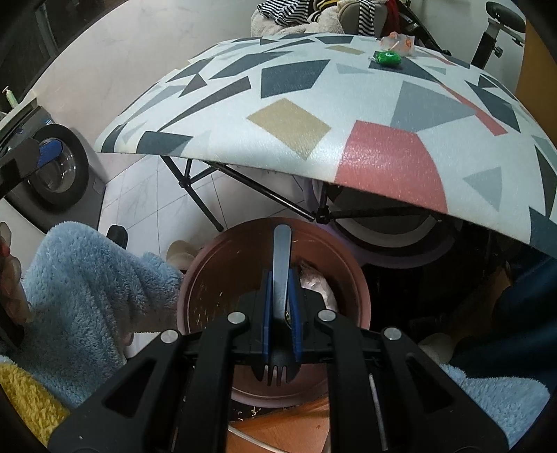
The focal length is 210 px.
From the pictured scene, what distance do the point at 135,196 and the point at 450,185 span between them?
1.250 meters

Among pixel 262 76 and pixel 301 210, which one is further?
pixel 301 210

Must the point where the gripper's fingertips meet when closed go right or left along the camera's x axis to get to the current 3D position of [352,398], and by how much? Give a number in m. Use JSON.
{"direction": "right", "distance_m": 0.019}

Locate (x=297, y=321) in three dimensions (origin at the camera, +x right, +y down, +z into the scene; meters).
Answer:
(0.008, 0.039, 0.080)

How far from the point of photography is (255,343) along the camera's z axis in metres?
0.068

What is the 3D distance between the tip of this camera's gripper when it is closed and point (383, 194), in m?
0.090

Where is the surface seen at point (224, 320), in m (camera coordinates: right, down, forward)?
(-0.021, 0.038, 0.076)

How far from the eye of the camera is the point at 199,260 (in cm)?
29.9

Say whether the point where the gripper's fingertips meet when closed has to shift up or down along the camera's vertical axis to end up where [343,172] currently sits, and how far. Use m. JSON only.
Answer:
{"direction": "up", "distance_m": 0.072}

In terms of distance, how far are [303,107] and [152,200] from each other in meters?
0.973

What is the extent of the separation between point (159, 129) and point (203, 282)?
9.29 inches

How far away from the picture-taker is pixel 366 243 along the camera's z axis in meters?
0.424

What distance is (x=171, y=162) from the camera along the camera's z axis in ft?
1.496

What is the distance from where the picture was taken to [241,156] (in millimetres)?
175

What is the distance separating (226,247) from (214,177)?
653 mm

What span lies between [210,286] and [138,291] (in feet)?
0.423

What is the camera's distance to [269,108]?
0.198 meters

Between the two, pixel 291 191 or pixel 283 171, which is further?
pixel 291 191

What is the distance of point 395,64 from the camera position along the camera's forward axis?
233 millimetres

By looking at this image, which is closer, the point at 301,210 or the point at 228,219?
the point at 301,210

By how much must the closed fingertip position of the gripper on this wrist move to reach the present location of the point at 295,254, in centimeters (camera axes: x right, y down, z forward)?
(2.6, 1.5, 22.8)

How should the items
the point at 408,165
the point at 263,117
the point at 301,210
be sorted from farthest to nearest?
the point at 301,210, the point at 263,117, the point at 408,165

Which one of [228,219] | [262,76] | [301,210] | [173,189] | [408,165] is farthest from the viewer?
[173,189]

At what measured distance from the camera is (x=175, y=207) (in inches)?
33.54

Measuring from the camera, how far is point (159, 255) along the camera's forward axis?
0.742 metres

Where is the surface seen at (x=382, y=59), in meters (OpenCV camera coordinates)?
(0.157, -0.250, 0.226)

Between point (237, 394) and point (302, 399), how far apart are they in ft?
0.258
